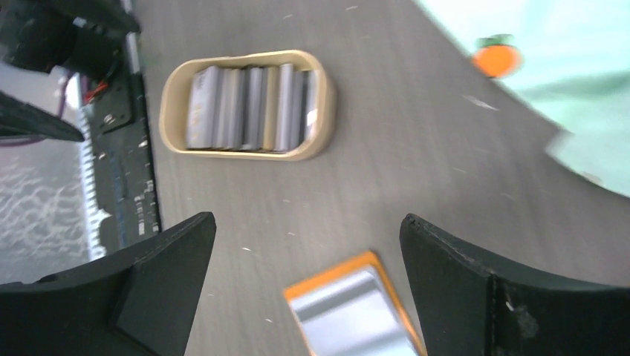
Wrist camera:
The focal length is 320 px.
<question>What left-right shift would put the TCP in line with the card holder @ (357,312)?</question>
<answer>Right by 45 millimetres.</answer>
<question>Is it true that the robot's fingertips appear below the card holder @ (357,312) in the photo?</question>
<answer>No.</answer>
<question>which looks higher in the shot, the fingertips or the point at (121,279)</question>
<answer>The fingertips.</answer>
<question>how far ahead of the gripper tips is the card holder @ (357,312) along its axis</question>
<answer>Around 14 millimetres.</answer>
